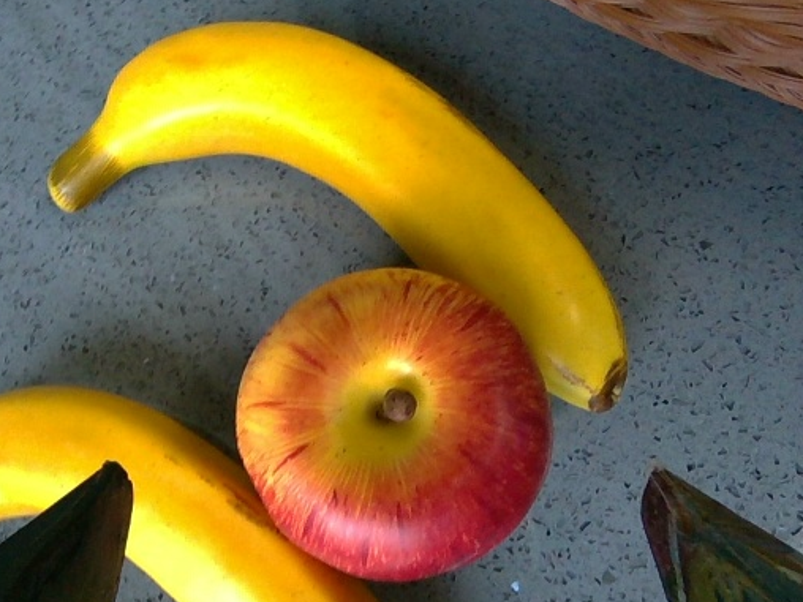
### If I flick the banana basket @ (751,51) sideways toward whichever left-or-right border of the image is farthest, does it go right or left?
Left

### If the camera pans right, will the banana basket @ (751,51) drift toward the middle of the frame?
Yes

